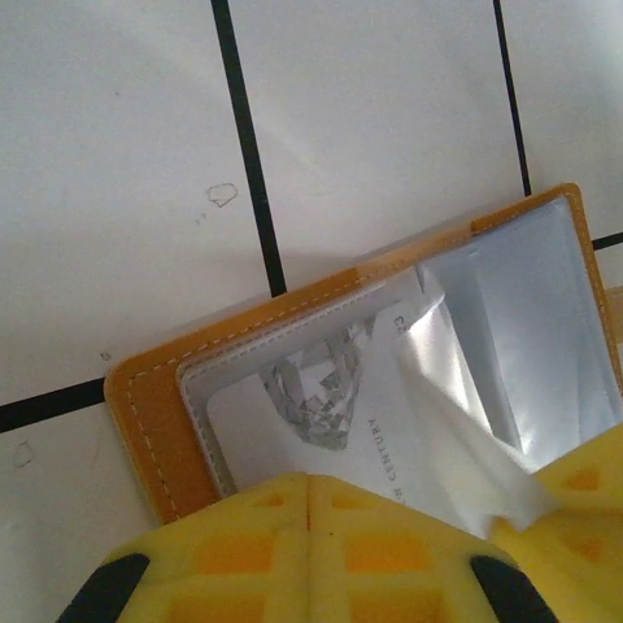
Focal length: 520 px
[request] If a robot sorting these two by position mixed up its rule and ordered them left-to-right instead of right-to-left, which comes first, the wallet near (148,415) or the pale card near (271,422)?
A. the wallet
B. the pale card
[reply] A
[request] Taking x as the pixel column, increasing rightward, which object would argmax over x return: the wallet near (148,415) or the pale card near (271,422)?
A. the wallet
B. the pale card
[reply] B
